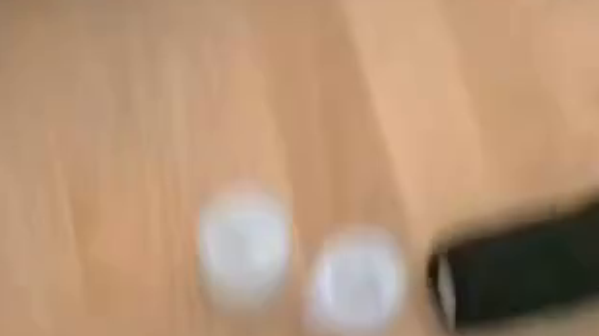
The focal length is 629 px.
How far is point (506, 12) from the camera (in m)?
0.319
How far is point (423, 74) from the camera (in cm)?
30.3
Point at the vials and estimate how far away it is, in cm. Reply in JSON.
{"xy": [355, 282], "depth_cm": 26.7}
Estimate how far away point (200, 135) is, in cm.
28.1
